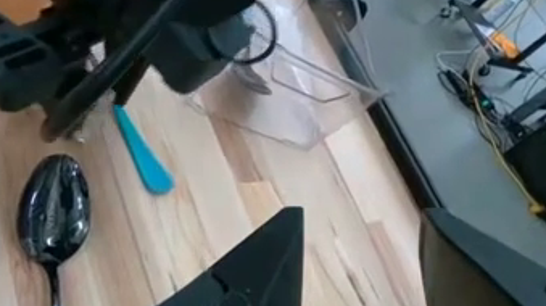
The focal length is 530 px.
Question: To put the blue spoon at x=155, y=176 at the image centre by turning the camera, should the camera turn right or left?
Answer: left

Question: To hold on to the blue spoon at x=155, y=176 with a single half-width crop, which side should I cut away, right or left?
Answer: right

